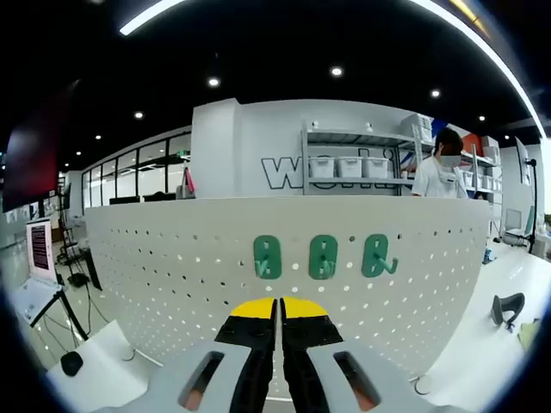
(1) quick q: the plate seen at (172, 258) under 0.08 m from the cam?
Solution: no
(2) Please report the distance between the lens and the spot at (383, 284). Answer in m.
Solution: 0.156 m
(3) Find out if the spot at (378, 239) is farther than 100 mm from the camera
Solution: yes
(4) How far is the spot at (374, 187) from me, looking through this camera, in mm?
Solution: 2380 mm
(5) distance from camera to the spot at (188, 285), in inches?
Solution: 7.3 in
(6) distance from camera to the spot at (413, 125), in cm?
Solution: 170.5 cm
